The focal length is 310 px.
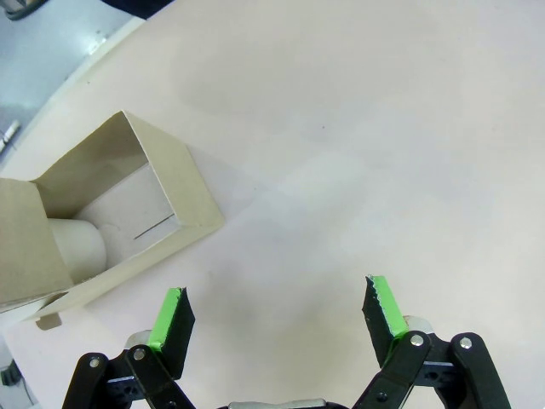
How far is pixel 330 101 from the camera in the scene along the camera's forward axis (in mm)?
249

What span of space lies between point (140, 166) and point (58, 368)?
10.35 inches

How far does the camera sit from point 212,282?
0.250m

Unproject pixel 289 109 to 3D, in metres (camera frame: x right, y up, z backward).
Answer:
(0.015, 0.085, -0.254)

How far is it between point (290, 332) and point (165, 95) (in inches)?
9.58

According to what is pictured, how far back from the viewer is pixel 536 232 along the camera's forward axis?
21.1cm

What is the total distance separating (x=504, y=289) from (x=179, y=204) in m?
0.274

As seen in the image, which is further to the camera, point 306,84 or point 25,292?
point 306,84

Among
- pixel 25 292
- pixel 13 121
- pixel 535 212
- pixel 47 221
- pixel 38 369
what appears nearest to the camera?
pixel 25 292

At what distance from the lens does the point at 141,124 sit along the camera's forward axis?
18.1 centimetres

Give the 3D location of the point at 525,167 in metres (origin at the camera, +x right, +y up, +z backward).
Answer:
(0.238, 0.039, -0.218)

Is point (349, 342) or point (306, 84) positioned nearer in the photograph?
point (349, 342)

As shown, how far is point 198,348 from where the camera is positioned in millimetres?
246

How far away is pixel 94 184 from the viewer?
241 mm

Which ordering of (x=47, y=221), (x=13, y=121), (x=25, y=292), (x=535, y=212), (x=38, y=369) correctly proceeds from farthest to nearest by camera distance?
(x=13, y=121) → (x=38, y=369) → (x=535, y=212) → (x=47, y=221) → (x=25, y=292)

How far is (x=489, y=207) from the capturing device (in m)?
0.221

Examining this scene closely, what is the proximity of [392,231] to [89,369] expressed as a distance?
0.728 ft

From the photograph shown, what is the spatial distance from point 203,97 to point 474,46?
10.88 inches

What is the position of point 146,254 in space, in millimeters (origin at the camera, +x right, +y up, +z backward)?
(-80, -29, -183)

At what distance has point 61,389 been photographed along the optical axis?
264 mm

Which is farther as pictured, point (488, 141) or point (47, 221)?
point (488, 141)

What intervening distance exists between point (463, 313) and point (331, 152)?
0.179m

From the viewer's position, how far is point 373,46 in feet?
0.813
